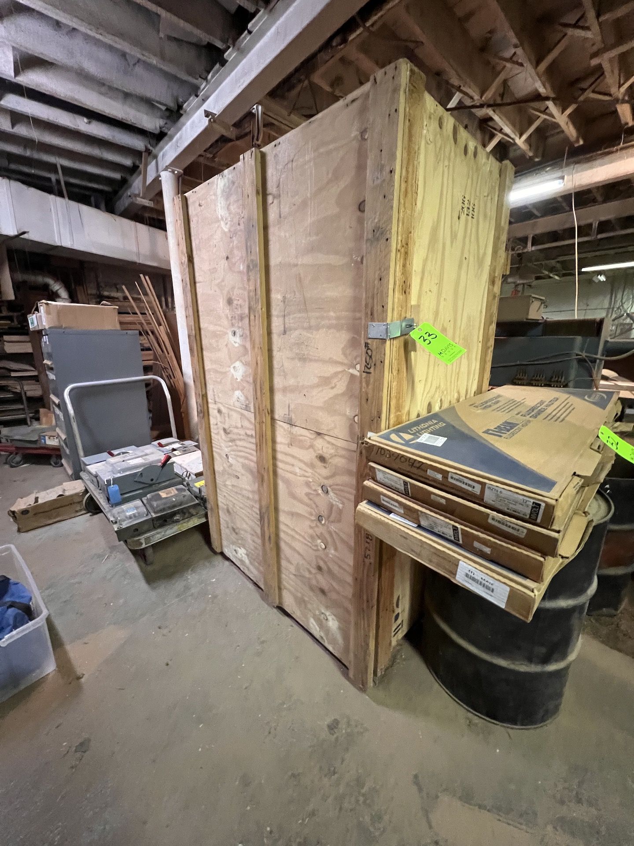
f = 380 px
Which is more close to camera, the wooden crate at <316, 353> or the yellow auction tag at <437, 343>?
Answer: Should be the yellow auction tag.
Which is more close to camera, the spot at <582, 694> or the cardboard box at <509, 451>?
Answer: Should be the cardboard box at <509, 451>.
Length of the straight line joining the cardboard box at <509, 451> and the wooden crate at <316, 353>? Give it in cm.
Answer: They're about 77.0cm apart.
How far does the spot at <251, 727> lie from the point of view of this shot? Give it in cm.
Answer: Depth: 157.9cm.
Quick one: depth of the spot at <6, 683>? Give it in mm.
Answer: Around 1675mm.
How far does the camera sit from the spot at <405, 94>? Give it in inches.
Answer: Roughly 42.8in.
